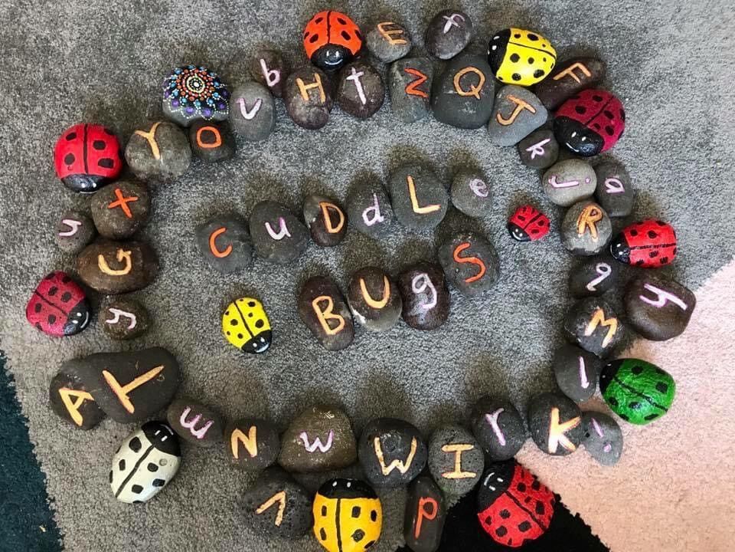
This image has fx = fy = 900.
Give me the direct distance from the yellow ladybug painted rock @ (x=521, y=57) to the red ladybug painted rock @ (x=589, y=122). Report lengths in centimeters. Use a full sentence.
The yellow ladybug painted rock @ (x=521, y=57) and the red ladybug painted rock @ (x=589, y=122) sit about 7.2cm from each other.
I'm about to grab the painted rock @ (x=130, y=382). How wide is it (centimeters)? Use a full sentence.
For the painted rock @ (x=130, y=382), the width is 5.2cm.
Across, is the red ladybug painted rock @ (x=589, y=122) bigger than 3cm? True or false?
True
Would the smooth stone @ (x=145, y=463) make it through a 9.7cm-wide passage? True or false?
True
